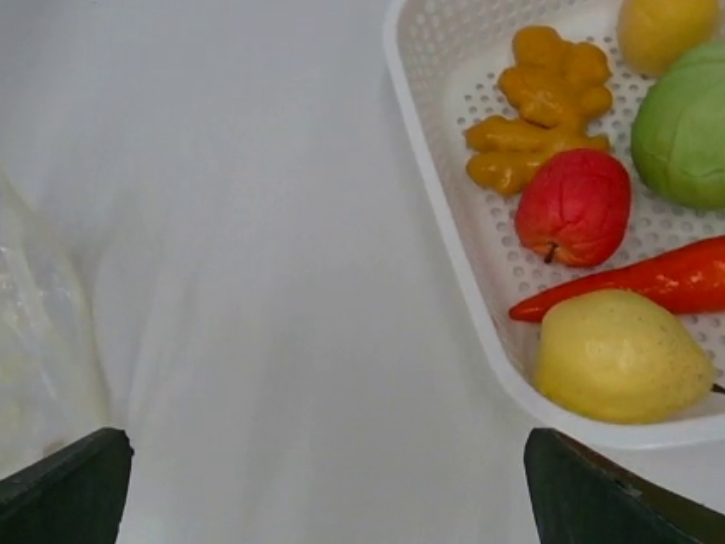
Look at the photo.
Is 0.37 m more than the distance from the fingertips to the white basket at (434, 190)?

yes

